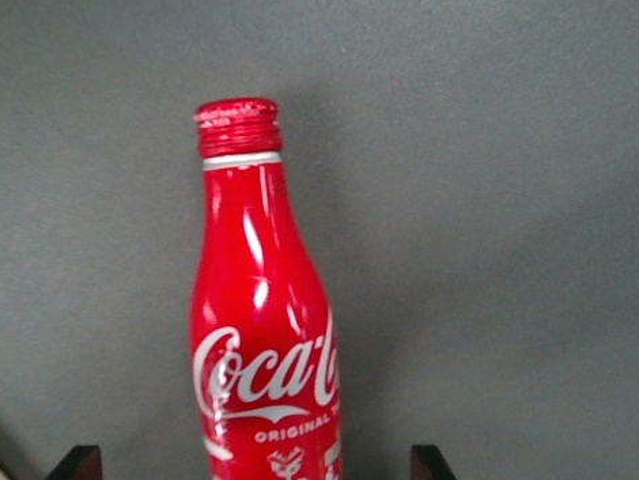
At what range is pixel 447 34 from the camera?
0.198 m

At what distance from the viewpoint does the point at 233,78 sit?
0.655ft

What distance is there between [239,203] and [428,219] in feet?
0.257

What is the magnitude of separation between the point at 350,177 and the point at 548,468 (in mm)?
148

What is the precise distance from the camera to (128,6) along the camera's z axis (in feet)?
0.643

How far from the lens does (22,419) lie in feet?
0.709

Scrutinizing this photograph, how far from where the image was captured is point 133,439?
217 millimetres

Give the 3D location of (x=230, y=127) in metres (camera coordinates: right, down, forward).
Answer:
(-0.028, -0.035, 0.166)

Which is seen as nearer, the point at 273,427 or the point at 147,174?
the point at 273,427

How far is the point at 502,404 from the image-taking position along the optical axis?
0.709 feet

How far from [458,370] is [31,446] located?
0.617 feet

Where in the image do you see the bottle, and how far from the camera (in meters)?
(261,358), 0.161 meters

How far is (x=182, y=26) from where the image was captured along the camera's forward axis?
0.197 meters

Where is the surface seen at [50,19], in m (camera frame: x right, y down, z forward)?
(-0.102, -0.083, 0.196)

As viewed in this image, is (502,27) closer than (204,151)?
No

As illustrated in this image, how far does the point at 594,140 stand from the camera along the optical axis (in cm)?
20.3

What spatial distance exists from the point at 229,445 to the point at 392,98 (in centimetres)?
13.7
